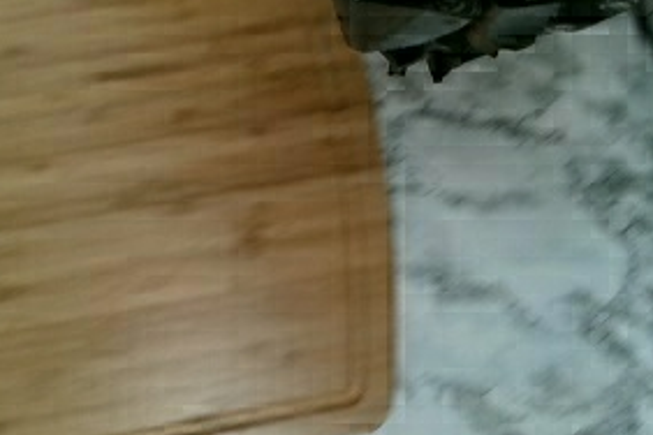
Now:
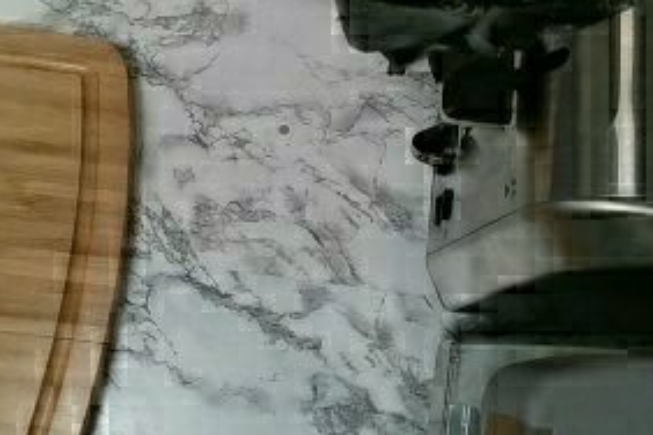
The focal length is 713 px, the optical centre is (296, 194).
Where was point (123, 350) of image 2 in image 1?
[394, 190]
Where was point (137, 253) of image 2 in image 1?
[376, 102]
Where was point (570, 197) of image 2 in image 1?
out of view
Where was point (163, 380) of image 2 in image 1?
[437, 206]
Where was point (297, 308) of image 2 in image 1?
[533, 109]
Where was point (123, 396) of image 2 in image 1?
[411, 228]
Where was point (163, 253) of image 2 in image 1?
[398, 96]
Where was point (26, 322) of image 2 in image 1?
[310, 183]
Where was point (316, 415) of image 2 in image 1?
[581, 196]
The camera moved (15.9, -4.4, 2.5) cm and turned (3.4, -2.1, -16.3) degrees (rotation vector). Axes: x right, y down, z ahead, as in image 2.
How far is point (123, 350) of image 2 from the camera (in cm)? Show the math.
In image 1: (394, 190)
Lens distortion: small
Without the rotation = (394, 190) rotated by (-3.4, 2.1, 16.3) degrees = (412, 264)
Disparity in x = 412 − 123 = 289 px
Pixels from centre = 412 − 296 = 116 px
Depth = (focal length × move right − pixels from centre × move ahead) ÷ disparity = (713 × 15.9 − 116 × 2.5) ÷ 289 = (11336.7 − 290) ÷ 289 = 11046.7 ÷ 289 = 38.2 cm
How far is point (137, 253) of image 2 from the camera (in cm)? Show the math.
In image 1: (376, 102)
Lens distortion: small
Without the rotation = (376, 102) rotated by (-3.4, 2.1, 16.3) degrees = (418, 174)
Disparity in x = 418 − 137 = 281 px
Pixels from centre = 418 − 296 = 122 px
Depth = (focal length × move right − pixels from centre × move ahead) ÷ disparity = (713 × 15.9 − 122 × 2.5) ÷ 281 = (11336.7 − 305) ÷ 281 = 11031.7 ÷ 281 = 39.3 cm
